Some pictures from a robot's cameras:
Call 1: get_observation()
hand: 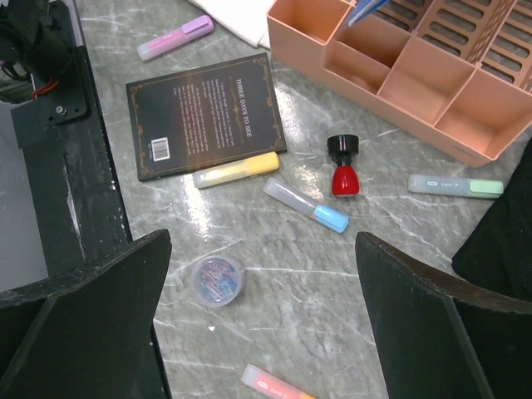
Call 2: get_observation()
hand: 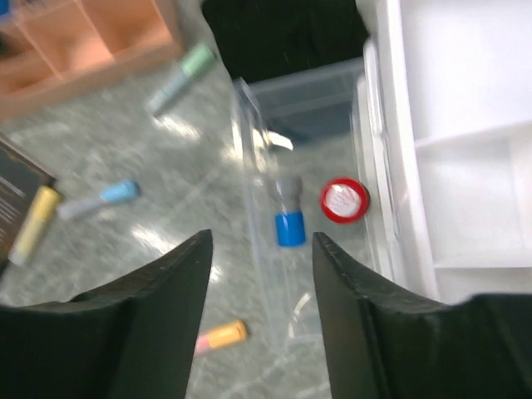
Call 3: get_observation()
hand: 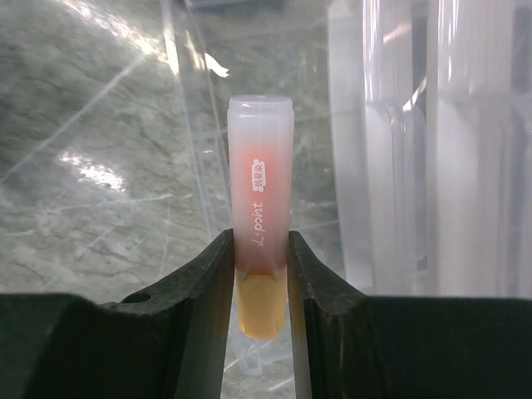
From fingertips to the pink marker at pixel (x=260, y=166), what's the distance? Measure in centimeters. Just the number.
4.1
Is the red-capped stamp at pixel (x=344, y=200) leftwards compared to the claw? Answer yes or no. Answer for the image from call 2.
no
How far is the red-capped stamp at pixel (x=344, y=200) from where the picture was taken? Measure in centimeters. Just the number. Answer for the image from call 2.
24.3
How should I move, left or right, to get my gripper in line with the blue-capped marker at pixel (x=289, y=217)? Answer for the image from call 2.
right
